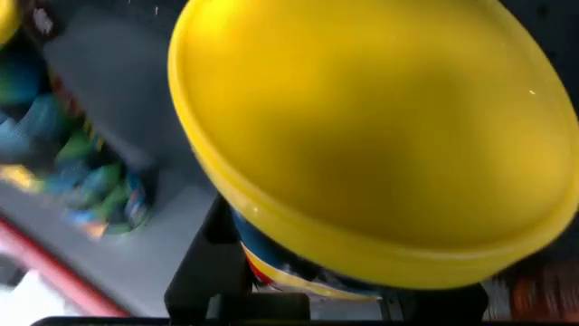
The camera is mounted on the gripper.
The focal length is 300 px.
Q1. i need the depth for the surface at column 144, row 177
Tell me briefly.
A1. 34.4 centimetres.

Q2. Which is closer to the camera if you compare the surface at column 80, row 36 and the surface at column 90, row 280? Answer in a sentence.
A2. The surface at column 90, row 280 is nearer.

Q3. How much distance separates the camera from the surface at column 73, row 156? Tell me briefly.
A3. Estimated at 18.8 centimetres.

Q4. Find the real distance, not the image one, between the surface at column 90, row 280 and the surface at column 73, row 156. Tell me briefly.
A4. approx 15.6 centimetres

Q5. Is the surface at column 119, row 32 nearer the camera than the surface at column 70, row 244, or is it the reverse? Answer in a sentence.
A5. It's the surface at column 70, row 244.

